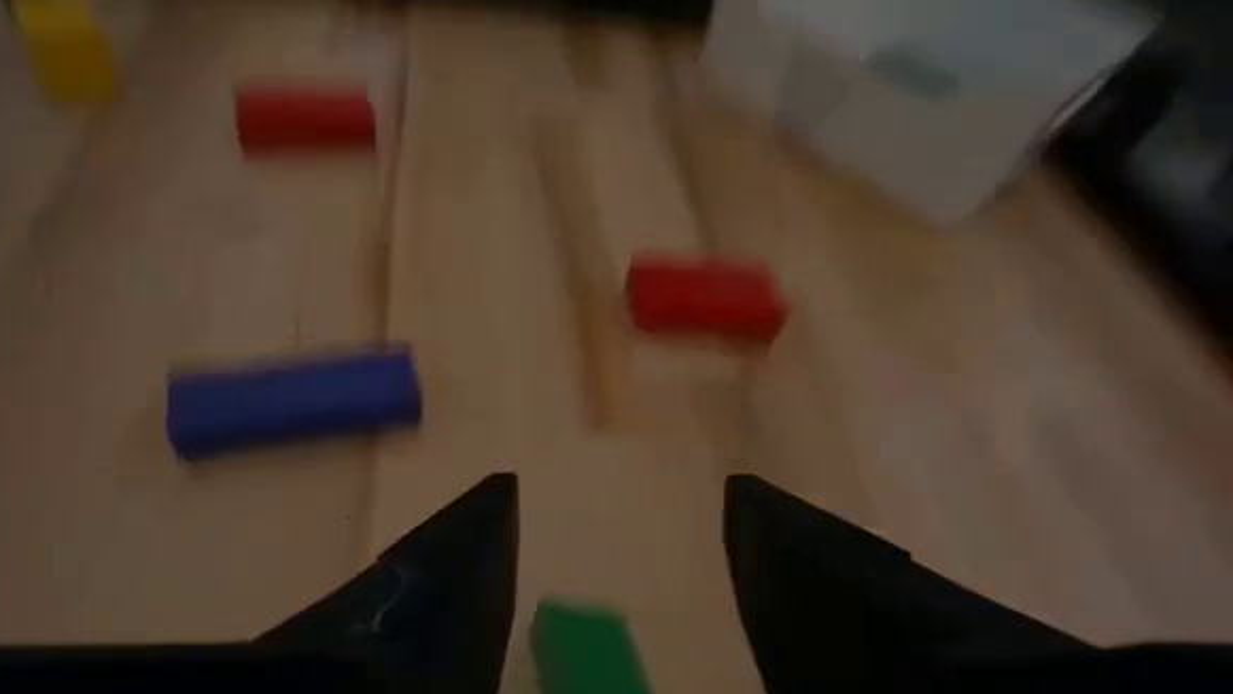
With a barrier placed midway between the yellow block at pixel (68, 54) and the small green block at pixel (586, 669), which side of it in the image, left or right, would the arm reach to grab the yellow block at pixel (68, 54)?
left
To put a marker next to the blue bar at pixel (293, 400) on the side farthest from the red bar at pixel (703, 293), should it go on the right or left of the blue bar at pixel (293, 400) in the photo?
left
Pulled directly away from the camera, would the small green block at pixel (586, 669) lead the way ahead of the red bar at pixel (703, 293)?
no
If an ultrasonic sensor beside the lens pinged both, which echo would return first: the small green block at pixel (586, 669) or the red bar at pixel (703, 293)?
the small green block
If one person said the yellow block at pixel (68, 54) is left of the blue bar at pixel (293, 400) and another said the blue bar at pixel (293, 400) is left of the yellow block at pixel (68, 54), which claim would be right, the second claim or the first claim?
the first claim
